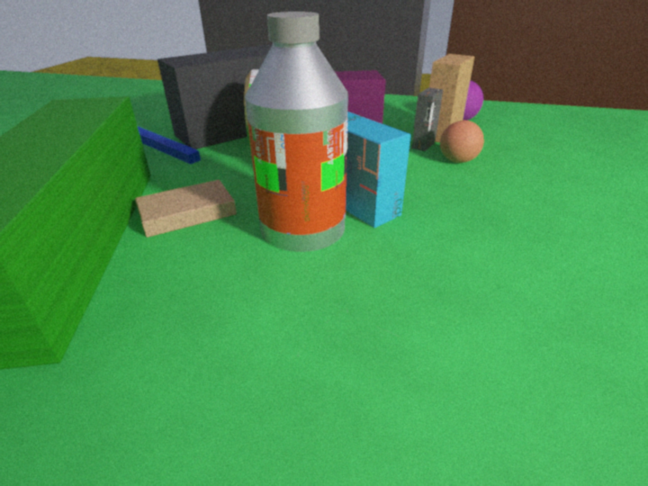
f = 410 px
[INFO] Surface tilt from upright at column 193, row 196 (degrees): 90
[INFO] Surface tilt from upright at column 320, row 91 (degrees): 35
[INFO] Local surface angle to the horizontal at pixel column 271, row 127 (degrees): 90
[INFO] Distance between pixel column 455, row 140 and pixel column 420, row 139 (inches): 2
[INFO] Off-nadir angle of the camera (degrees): 55
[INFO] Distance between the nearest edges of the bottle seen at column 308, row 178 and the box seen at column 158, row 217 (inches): 1
